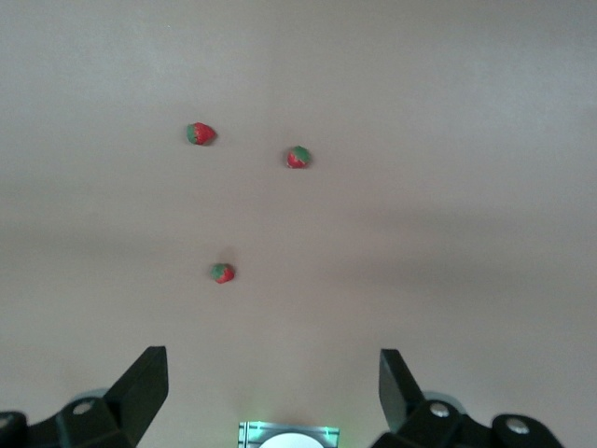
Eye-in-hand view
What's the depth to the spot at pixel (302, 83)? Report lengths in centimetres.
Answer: Maybe 52.4 cm.
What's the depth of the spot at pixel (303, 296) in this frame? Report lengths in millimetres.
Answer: The depth is 619 mm.
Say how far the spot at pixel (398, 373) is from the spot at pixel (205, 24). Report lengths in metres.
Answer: My estimate is 0.530 m.
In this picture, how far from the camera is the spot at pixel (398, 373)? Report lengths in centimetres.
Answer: I'd say 12.5 cm.
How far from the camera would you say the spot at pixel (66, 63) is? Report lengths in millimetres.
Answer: The camera is 516 mm from the spot at pixel (66, 63).
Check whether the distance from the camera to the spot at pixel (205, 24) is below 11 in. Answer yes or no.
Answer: no
